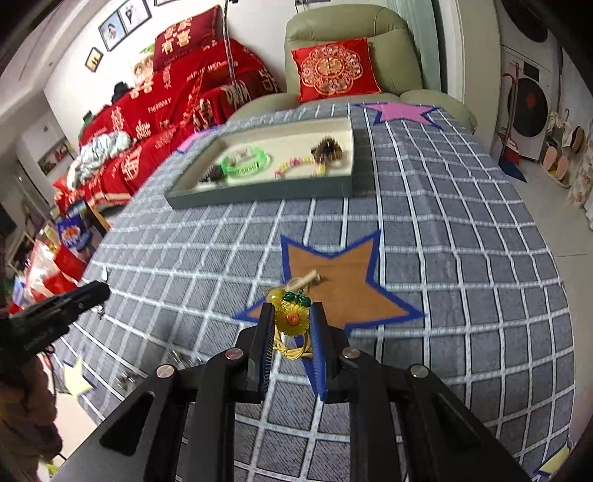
Estimate the real-world distance between point 196,97 and point 129,285. In mm, please. Answer: Approximately 1149 mm
How far away does point 251,343 sit from the point where this was shot, in mm? Answer: Approximately 81 mm
Of the two, point 196,97 and point 129,285, which is closest to the camera? Answer: Point 129,285
